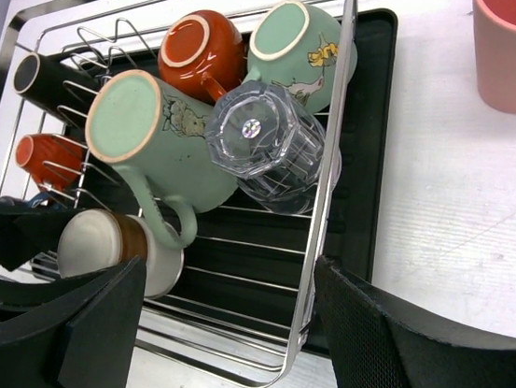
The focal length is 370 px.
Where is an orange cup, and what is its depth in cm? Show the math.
Pixel: (52, 158)
Opposite edges: (42, 182), (54, 135)
Size in pixels = sqrt((54 - 42)**2 + (182 - 135)**2) = 49 px
Real size ~ 5.6 cm
Depth = focal length * real size / size in pixels = 370 * 5.6 / 49 = 42.3 cm
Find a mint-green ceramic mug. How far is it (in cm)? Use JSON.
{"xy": [144, 127], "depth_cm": 24.9}
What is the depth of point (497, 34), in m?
0.21
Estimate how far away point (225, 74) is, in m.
0.31
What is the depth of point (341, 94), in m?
0.22
